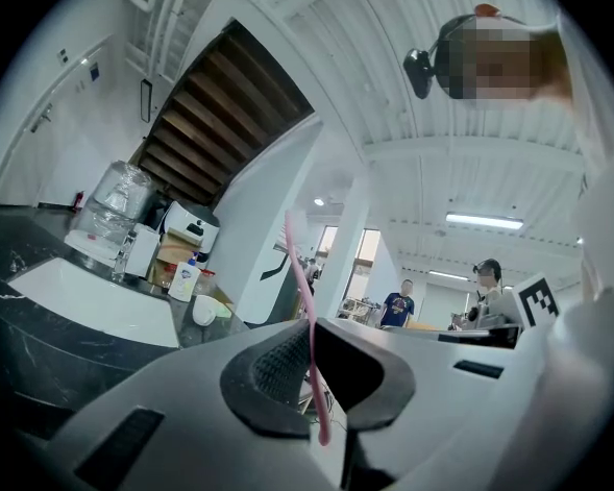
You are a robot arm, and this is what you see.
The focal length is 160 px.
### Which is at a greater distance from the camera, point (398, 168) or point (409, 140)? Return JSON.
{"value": "point (398, 168)"}

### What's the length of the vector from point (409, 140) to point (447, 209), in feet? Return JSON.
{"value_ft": 4.6}

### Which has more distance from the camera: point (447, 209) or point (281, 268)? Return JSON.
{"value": "point (447, 209)"}

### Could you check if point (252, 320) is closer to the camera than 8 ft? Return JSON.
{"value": true}

